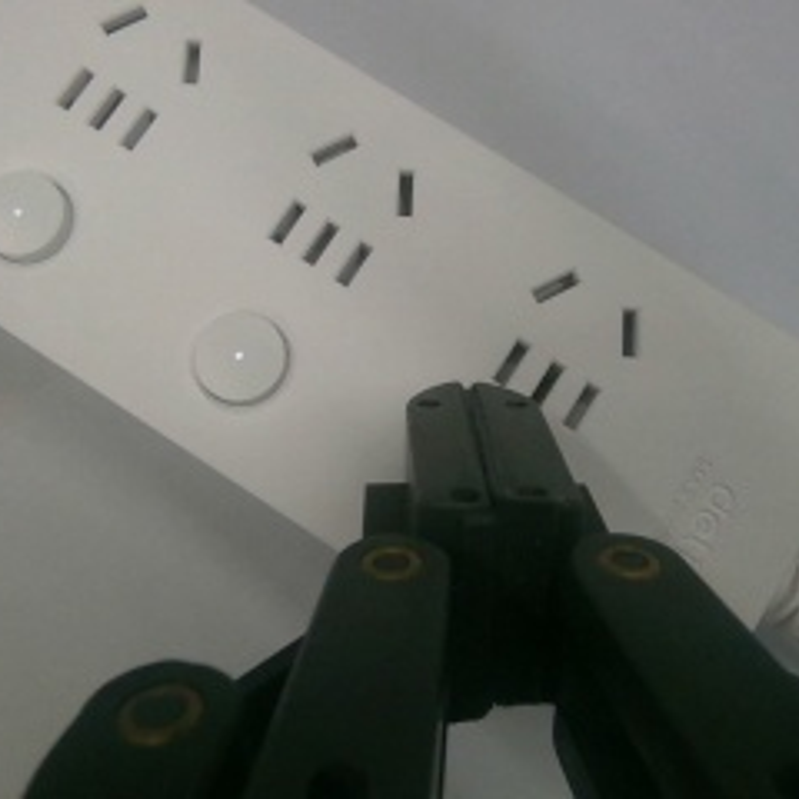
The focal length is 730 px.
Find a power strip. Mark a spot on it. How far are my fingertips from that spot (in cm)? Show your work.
Where the fingertips would meet: pixel (445, 441), depth ~ 11.2 cm
Power strip: pixel (244, 241), depth ~ 11.5 cm
Ahead = object depth - fingertip depth = 11.5 - 11.2 = 0.3 cm
Right of the fingertips ~ -3.2 cm
Down from the fingertips ~ -3.2 cm
Straight-line distance = sqrt(ahead**2 + right**2 + down**2) = sqrt(0.3**2 + (-3.2)**2 + (-3.2)**2) = 4.5 cm
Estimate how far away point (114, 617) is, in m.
0.138
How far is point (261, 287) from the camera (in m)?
0.114
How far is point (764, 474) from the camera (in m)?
0.109
